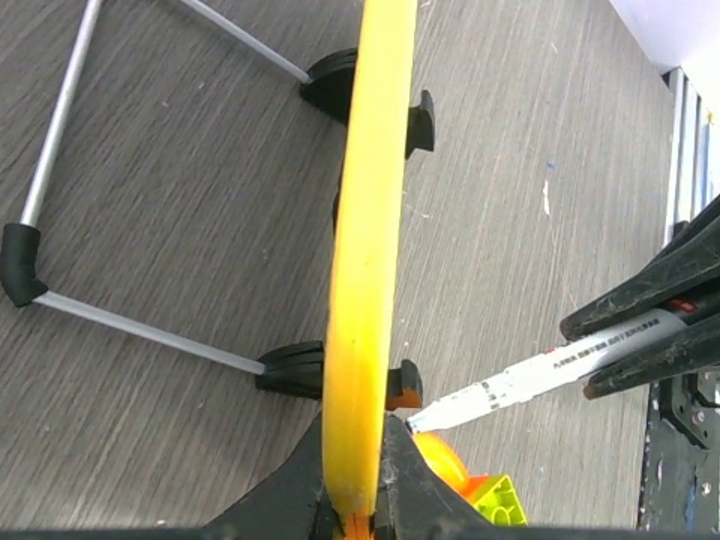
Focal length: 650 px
Camera's-eye view: which sideways move, left or right, would risk hitting the white marker seen at column 566, row 363?
right
For a time-of-flight sensor at the lens, would the white marker seen at column 566, row 363 or the lime-green studded brick seen at column 504, row 503 return its echo later? Answer the white marker seen at column 566, row 363 or the lime-green studded brick seen at column 504, row 503.
the lime-green studded brick
Which edge of the image, right or left, is the white marker seen at column 566, row 363 closer to than the gripper is?
right
